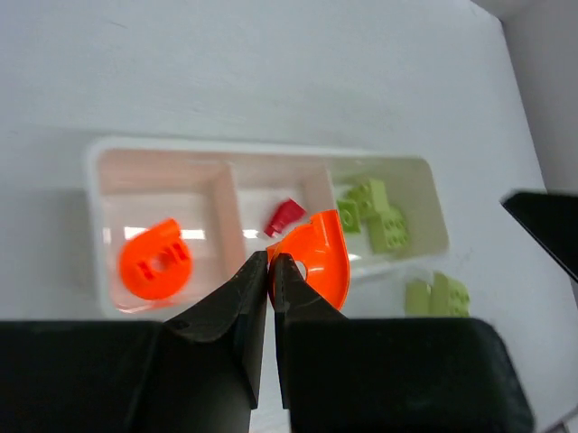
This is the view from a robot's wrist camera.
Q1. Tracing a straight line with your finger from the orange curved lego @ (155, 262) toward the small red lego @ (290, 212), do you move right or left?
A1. right

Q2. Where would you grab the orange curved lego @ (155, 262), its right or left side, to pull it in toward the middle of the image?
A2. right

